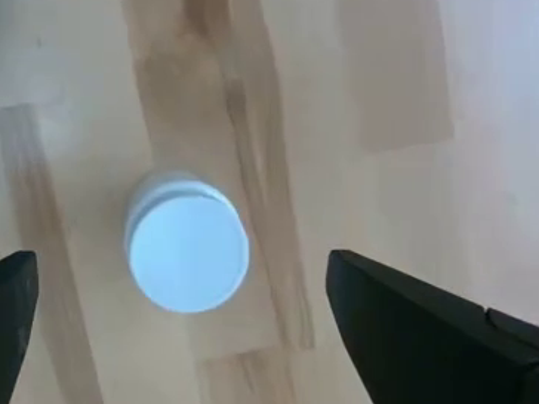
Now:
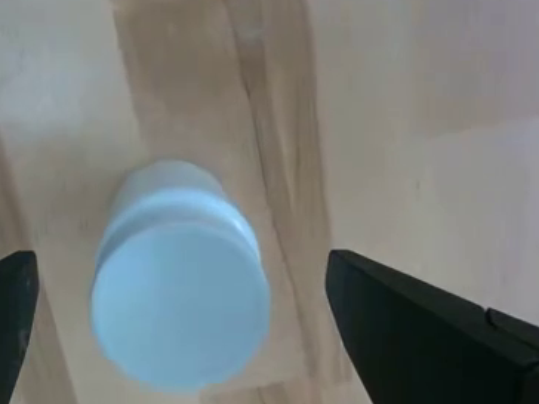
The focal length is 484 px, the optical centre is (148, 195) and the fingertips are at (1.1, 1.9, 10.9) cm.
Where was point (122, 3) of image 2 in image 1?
[139, 52]
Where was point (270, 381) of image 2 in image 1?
[249, 348]
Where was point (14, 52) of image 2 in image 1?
[55, 88]
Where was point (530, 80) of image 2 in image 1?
[436, 115]
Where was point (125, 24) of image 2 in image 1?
[141, 68]
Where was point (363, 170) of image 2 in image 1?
[319, 181]
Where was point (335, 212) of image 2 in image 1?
[298, 214]
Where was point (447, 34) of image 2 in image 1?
[375, 80]
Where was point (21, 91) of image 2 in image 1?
[60, 116]
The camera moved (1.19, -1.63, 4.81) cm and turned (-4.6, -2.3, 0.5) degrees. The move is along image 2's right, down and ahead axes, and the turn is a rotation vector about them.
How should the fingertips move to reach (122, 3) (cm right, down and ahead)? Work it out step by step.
Match in image 1: (139, 52)
Lens distortion: small
Without the rotation = (139, 52) rotated by (4.6, 2.3, -0.5) degrees = (157, 9)
Shift in x = 157 - 122 = 35 px
Pixels from centre = 157 - 148 = 9 px
Depth = (focal length × move right - pixels from centre × move ahead) / shift = (484 × 1.19 - 9 × 4.81) / 35 = (575.96 - 43.29) / 35 = 532.67 / 35 = 15.2 cm
Right of the camera = (x - centre x) × depth / focal length = (122 - 148) × 15.2 / 484 = -0.8 cm
Down from the camera = (y - centre y) × depth / focal length = (3 - 195) × 15.2 / 484 = -6.0 cm
From the fingertips = (right, down, depth) - fingertips = (-0.8, -6.0, 15.2) - (1.1, 1.9, 10.9) = (-1.9, -7.9, 4.3) cm
Between the fingers? no
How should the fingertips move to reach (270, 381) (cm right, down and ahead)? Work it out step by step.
Match in image 1: (249, 348)
Lens distortion: small
Without the rotation = (249, 348) rotated by (4.6, 2.3, -0.5) degrees = (268, 306)
Shift in y = 306 - 381 = -75 px
Pixels from centre = 306 - 195 = 111 px
Depth = (focal length × move down - pixels from centre × move ahead) / shift = (484 × (-1.63) - 111 × 4.81) / (-75) = (-788.92 - 533.91) / (-75) = -1322.83 / (-75) = 17.6 cm
Right of the camera = (x - centre x) × depth / focal length = (270 - 148) × 17.6 / 484 = 4.4 cm
Down from the camera = (y - centre y) × depth / focal length = (381 - 195) × 17.6 / 484 = 6.8 cm
From the fingertips = (right, down, depth) - fingertips = (4.4, 6.8, 17.6) - (1.1, 1.9, 10.9) = (3.3, 4.9, 6.7) cm
Between the fingers? no
